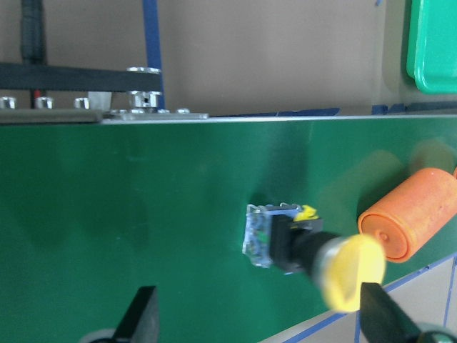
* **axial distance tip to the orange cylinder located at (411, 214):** 9.5 centimetres
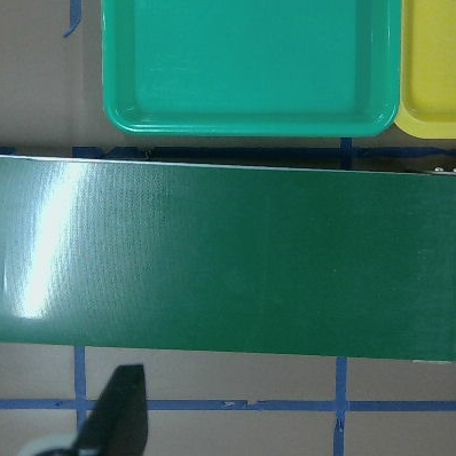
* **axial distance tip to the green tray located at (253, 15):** 33.0 centimetres
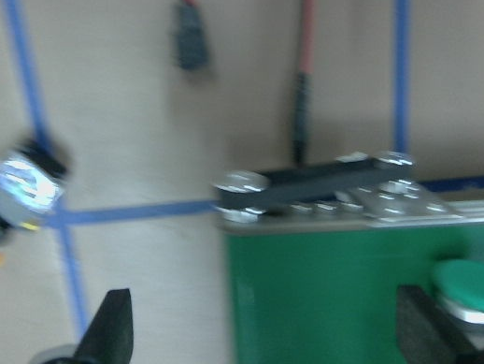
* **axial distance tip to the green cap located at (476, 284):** 7.4 centimetres
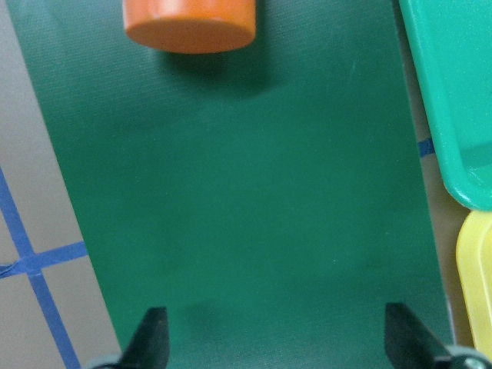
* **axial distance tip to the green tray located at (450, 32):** 6.2 centimetres
